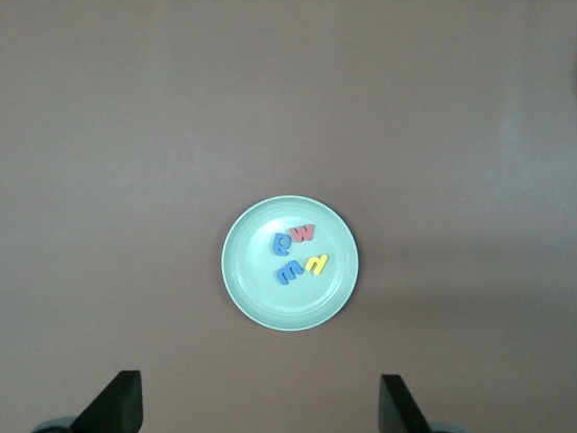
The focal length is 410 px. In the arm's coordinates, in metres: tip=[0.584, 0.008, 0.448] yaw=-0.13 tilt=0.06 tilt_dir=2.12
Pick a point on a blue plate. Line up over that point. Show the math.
Blue plate: at (289, 258)
Going straight down, the gripper lands at: (291, 269)
Offset right in the picture ≈ -0.003 m
Offset up in the picture ≈ 0.017 m
Picture right, in the arm's axes = (cos(yaw), sin(yaw)) = (cos(-0.13), sin(-0.13)) = (0.992, -0.130)
Picture up, in the arm's axes = (-sin(yaw), cos(yaw)) = (0.130, 0.992)
Move = offset right · picture right + offset up · picture up = -0.003 · (0.992, -0.130) + 0.017 · (0.130, 0.992) = (-0.001, 0.017) m
Goal = tip + move = (0.584, 0.008) + (-0.001, 0.017) = (0.583, 0.025) m
Distance to move = √((-0.001)² + 0.017²) = 0.017 m
Already lined up (within 0.02 m)? 0.017 < 0.02, so yes
